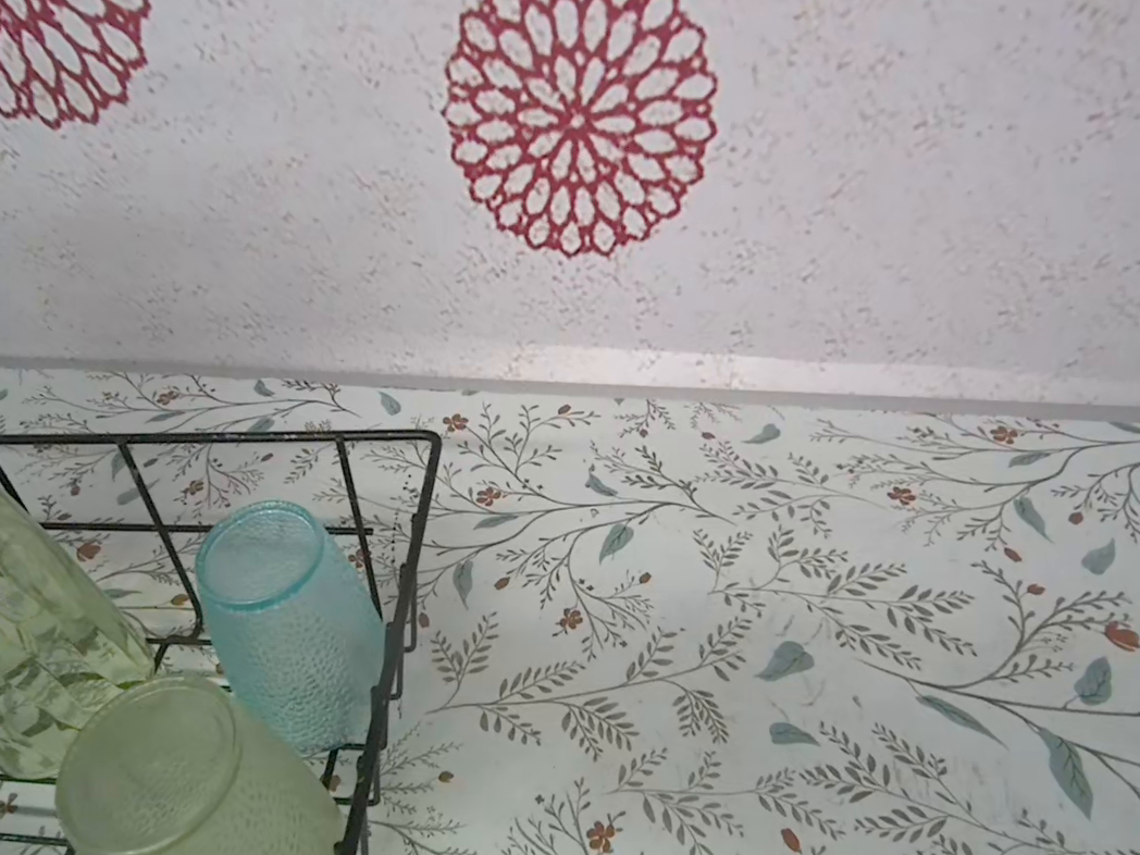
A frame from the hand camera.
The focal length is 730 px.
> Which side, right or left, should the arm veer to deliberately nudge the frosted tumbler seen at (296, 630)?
Left.
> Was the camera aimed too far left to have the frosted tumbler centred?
No.
